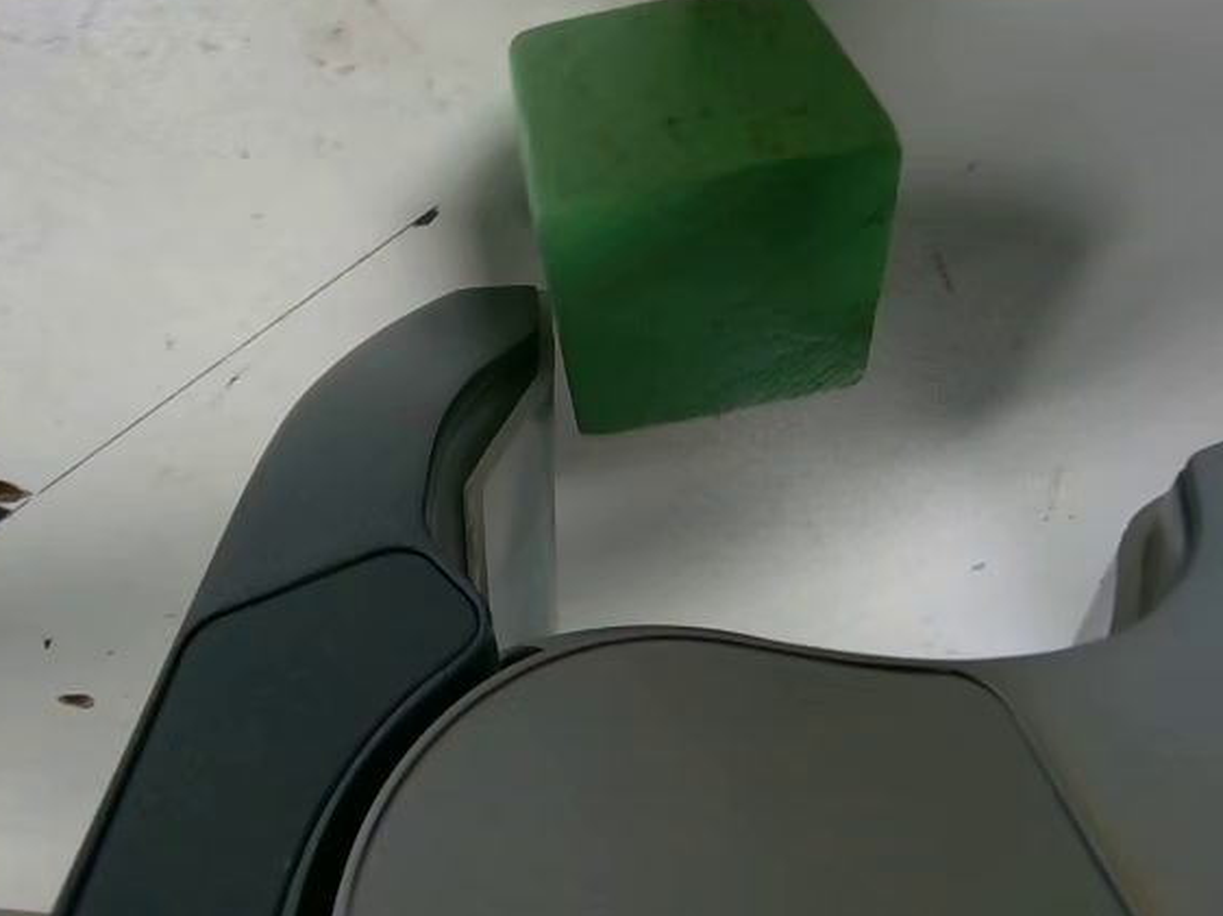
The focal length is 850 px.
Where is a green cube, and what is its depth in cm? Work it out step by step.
Pixel: (714, 153)
Edge pixels: (540, 236), (896, 165)
Size in the image = sqrt((896 - 540)**2 + (236 - 165)**2) = 363 px
Physical size ~ 3.8 cm
Depth = focal length * physical size / size in the image = 850 * 3.8 / 363 = 8.9 cm
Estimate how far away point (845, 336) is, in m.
0.105
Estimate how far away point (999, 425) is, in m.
0.194
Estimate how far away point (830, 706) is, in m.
0.058
